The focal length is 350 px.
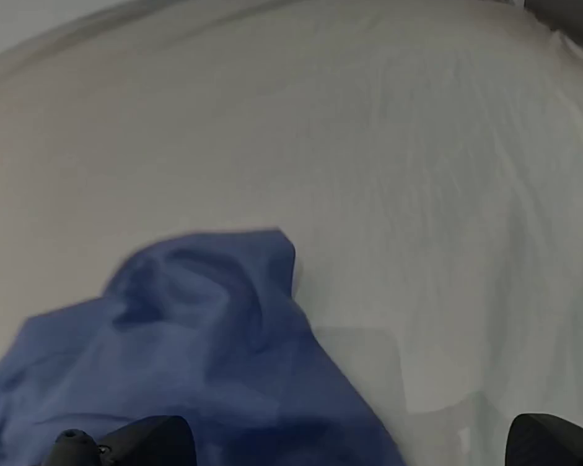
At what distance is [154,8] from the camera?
2.341 ft

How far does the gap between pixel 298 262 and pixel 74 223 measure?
0.549ft

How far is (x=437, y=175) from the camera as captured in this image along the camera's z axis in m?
0.229

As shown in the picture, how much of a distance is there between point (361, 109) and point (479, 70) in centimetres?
20.3

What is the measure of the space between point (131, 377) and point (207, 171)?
0.145 meters

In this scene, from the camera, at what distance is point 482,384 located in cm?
13.1

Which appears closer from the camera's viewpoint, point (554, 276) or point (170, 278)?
point (554, 276)

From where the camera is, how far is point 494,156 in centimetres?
24.2

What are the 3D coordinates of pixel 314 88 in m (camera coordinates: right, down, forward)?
(0.019, -0.142, 0.328)

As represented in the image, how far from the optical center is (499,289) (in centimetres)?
16.3

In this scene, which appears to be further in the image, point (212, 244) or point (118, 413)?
point (212, 244)

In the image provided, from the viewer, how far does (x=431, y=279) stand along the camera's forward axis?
0.564ft

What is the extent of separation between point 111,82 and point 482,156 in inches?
17.22

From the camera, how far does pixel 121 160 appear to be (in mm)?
271

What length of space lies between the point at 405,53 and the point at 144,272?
0.390m

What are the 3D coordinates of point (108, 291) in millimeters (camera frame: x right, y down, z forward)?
(-114, 33, 198)

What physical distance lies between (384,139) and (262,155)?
0.094m

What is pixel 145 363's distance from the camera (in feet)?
0.585

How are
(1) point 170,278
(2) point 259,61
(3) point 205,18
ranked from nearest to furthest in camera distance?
(1) point 170,278 < (2) point 259,61 < (3) point 205,18

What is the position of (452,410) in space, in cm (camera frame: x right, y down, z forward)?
(6.6, 7.6, 12.5)

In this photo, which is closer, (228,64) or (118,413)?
(118,413)

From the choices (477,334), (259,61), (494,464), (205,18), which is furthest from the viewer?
(205,18)

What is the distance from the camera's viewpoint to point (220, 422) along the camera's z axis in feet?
0.507
